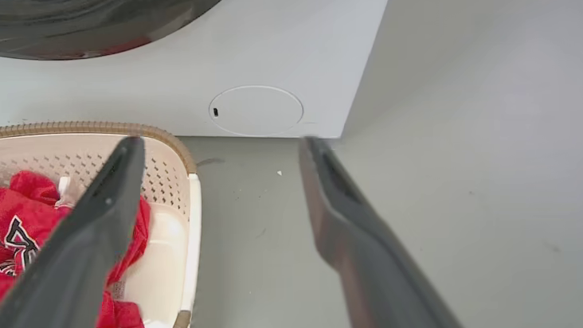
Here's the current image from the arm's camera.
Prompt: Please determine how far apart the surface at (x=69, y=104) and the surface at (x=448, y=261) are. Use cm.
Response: 50.2

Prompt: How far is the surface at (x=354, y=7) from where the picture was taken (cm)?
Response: 35.0

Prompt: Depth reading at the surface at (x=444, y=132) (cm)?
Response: 60.5

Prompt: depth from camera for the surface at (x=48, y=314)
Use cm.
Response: 6.1

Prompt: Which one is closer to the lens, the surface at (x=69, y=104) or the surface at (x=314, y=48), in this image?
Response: surface at (x=314, y=48)

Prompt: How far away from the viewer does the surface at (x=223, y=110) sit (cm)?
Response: 47.9

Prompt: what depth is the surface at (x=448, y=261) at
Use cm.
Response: 51.1

